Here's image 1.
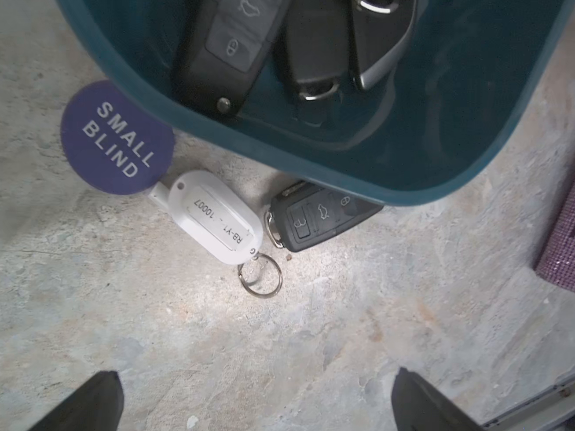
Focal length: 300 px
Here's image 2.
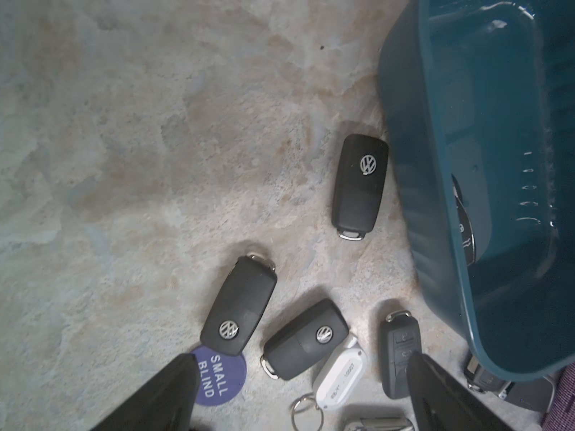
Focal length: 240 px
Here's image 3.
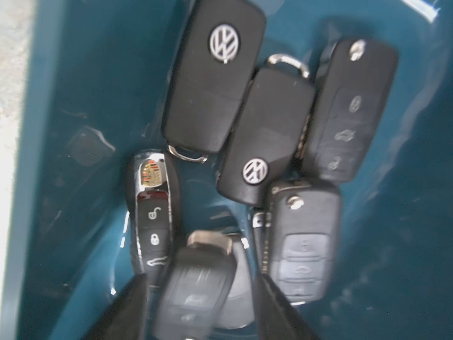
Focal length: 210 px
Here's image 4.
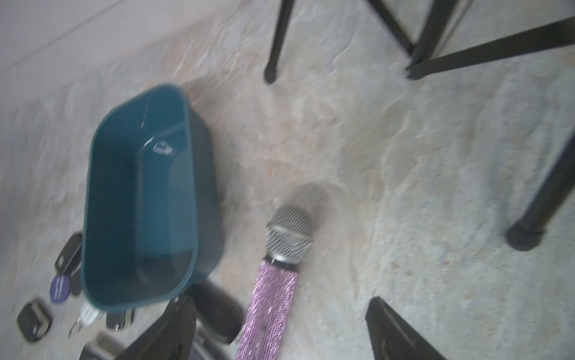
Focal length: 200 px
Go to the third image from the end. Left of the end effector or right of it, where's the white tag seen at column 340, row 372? Right
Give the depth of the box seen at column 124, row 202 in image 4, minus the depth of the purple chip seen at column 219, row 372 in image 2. 0.115 m
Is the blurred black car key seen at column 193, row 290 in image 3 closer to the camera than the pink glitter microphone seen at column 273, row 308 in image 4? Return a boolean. True
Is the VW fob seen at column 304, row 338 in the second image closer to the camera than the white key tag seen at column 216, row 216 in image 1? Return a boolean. False
